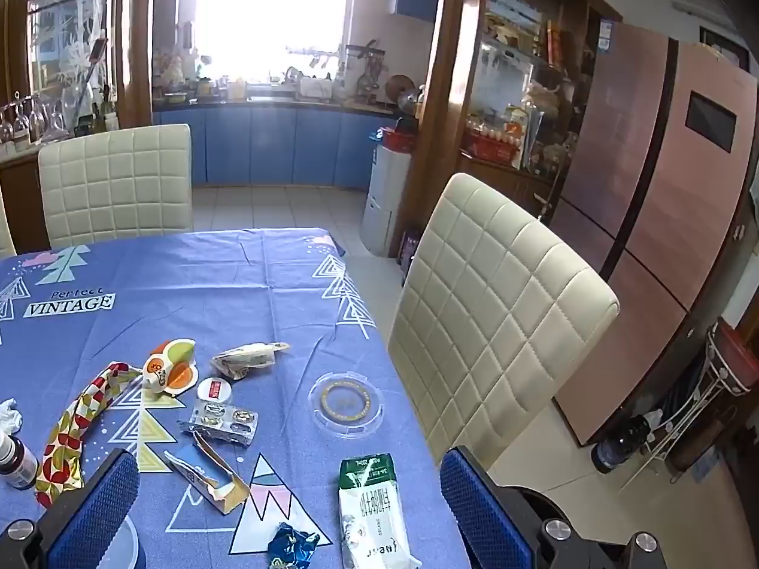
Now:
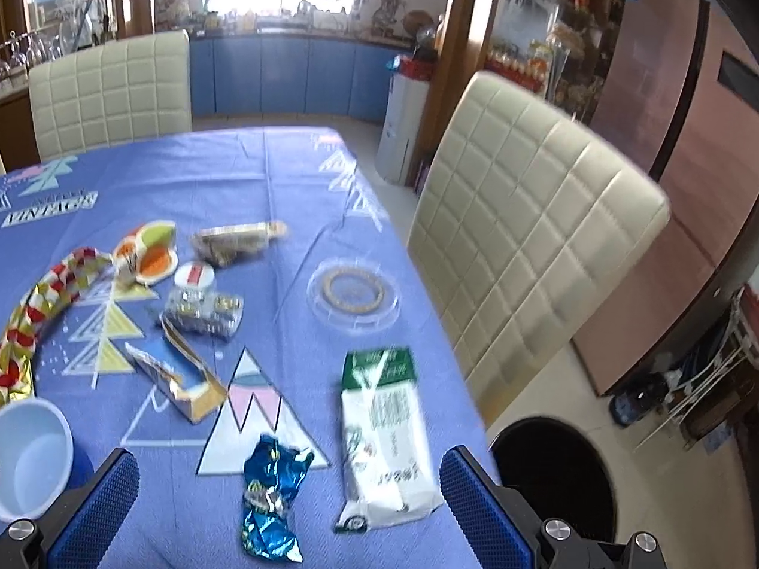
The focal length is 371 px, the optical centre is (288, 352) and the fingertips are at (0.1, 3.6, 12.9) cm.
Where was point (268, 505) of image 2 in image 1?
out of view
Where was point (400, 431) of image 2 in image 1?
[383, 517]
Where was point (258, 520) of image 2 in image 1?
out of view
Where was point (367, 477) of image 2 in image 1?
[359, 551]
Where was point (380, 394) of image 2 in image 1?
[368, 490]
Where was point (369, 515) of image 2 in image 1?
out of view
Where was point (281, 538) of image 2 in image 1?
out of view
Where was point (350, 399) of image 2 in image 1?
[345, 495]
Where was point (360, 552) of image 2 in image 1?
out of view
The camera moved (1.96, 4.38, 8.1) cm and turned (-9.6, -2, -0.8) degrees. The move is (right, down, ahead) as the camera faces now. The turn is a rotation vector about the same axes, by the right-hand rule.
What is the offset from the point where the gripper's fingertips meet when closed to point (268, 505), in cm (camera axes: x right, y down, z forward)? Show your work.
In image 1: out of view, so can't triangulate
Depth ~ 20.4 cm
Right of the camera ~ -1.2 cm
Down from the camera ~ 9.0 cm
Offset = (right, down, depth) - fingertips = (-1.2, 9.0, 20.4) - (0.1, 3.6, 12.9) = (-1.3, 5.4, 7.5) cm
Would the fingertips close on that exact spot? no
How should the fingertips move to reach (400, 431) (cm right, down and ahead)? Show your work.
In image 1: (383, 517)
Lens distortion: too large to triangulate
Depth ~ 23.0 cm
Right of the camera ~ 7.3 cm
Down from the camera ~ 5.1 cm
Offset = (right, down, depth) - fingertips = (7.3, 5.1, 23.0) - (0.1, 3.6, 12.9) = (7.2, 1.5, 10.1) cm
Would the fingertips close on that exact spot? no
